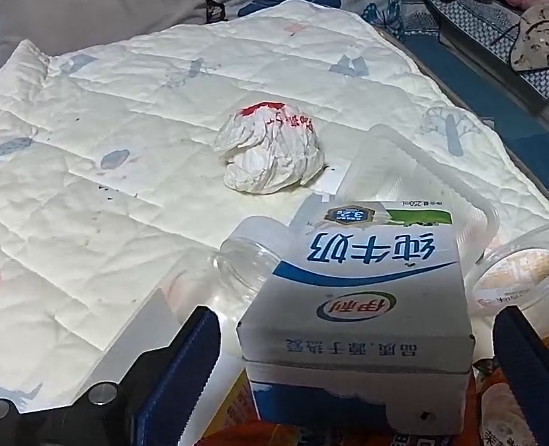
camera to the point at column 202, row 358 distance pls 10.2cm
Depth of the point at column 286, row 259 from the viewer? 14.1cm
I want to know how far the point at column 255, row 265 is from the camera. 18.1cm
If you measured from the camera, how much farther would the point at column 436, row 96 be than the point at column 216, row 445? 21.9cm
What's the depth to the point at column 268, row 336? 10.7cm
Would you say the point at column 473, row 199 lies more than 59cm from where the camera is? no
